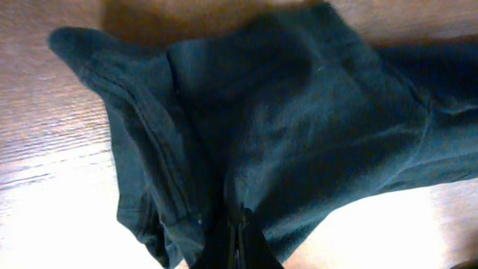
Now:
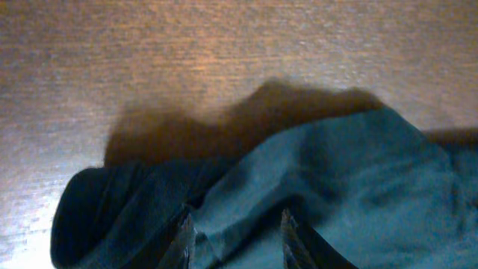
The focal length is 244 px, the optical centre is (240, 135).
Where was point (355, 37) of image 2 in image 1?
out of view
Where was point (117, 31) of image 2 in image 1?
out of view
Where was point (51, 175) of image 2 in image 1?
[50, 85]
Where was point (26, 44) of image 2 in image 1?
out of view
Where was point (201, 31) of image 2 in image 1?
out of view
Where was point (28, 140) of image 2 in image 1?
[24, 54]
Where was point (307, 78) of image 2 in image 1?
out of view
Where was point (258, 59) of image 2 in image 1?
out of view
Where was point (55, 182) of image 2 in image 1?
[54, 91]
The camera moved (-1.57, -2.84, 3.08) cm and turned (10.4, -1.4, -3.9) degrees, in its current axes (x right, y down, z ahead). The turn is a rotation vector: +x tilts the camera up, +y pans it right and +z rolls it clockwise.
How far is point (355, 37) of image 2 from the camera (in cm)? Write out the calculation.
Match in image 1: out of view, so can't triangulate
Depth ≈ 11.1 cm
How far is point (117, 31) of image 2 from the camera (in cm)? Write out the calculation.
Match in image 1: out of view, so can't triangulate
Depth ≈ 9.5 cm
